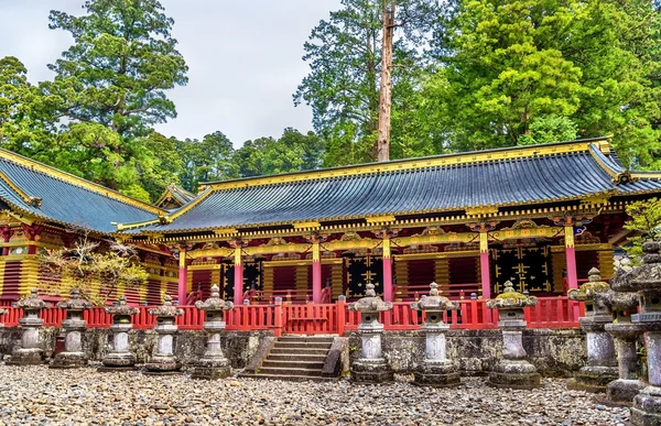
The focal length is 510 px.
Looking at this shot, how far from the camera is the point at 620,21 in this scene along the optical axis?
2906cm

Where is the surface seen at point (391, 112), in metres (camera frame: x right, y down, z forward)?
(4.39, -7.19, 36.47)

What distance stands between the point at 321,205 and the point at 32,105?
2508 centimetres

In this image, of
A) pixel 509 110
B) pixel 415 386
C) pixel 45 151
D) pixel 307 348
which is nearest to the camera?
pixel 415 386

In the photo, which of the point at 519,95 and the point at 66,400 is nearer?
the point at 66,400

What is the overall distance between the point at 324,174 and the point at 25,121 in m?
23.6

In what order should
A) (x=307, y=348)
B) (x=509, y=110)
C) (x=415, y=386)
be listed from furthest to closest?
(x=509, y=110) > (x=307, y=348) > (x=415, y=386)

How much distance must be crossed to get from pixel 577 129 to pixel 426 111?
9.11 m

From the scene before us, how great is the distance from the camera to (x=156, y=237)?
68.0 ft

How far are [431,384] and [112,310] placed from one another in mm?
9436

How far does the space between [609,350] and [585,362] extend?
7.88 feet

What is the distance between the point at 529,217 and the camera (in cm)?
1681

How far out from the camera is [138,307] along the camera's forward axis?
55.0ft

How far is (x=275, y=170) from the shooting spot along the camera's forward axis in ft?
190

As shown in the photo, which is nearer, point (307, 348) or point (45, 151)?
point (307, 348)

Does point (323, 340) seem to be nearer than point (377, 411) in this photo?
No

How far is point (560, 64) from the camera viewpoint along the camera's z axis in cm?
2703

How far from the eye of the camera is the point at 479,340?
13.4 metres

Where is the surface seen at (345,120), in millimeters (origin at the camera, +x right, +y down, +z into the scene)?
(1064, -6621, 36375)

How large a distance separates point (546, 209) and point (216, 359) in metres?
10.9

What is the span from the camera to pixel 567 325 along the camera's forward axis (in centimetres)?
1323

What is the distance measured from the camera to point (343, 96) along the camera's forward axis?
3609 cm

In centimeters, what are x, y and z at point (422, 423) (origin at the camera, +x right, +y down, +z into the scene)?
(139, 318, 768)
